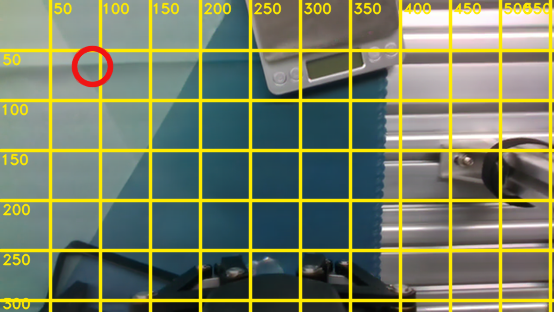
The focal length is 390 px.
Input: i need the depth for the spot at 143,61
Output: Approximately 29.7 cm.
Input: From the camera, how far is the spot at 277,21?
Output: Approximately 28.0 cm.
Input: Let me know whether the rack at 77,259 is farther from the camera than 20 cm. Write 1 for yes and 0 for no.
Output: 1
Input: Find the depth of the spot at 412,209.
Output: Approximately 33.4 cm.
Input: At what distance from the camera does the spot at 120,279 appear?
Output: Approximately 33.9 cm.
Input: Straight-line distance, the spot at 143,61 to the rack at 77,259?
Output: Approximately 17.7 cm.
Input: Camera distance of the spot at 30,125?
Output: Approximately 30.6 cm.
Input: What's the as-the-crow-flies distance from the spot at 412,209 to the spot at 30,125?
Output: Approximately 31.6 cm.
